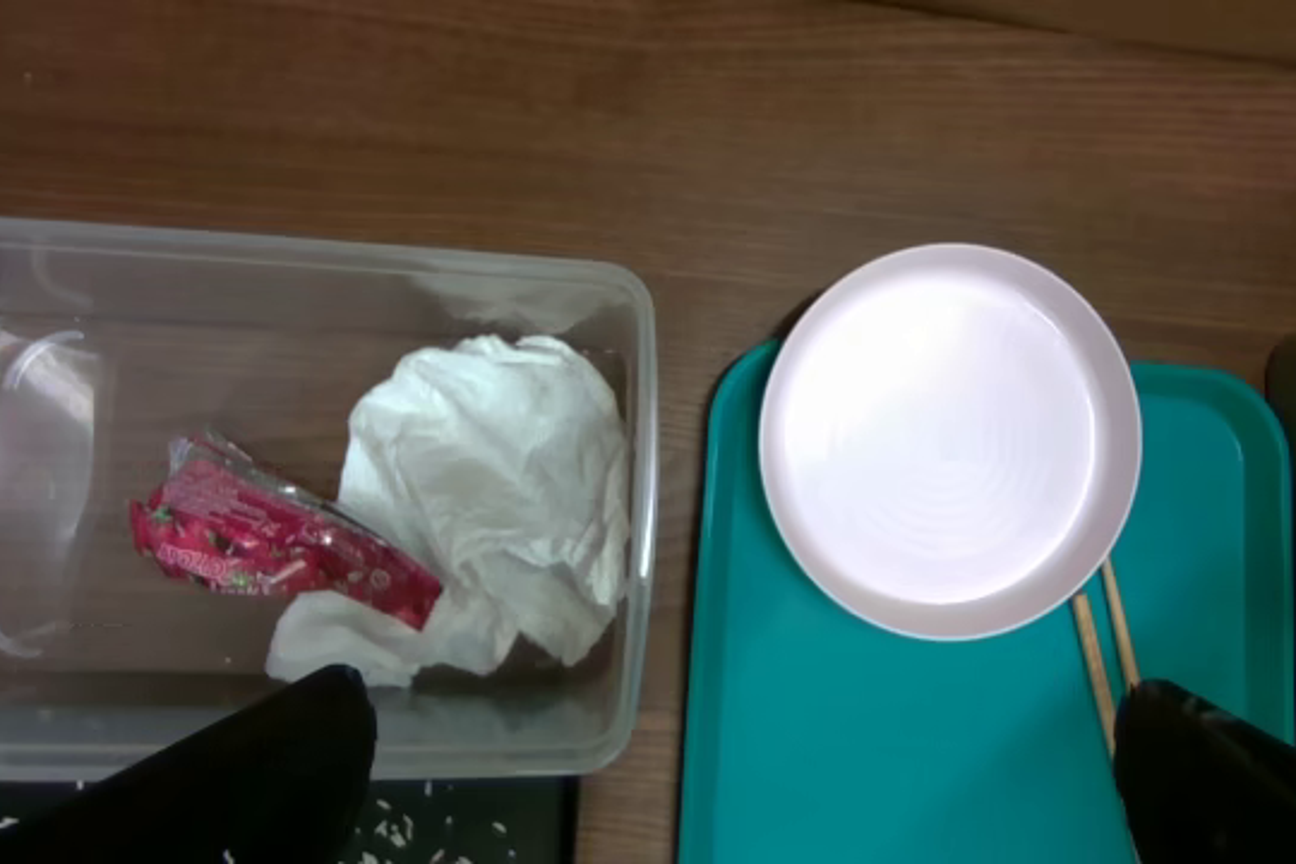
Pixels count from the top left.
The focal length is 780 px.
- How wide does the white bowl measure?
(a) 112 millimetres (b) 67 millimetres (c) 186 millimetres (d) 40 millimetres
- c
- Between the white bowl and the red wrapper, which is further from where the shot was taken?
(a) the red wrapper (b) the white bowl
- b
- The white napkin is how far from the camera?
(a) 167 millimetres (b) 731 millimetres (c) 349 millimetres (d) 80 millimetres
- c
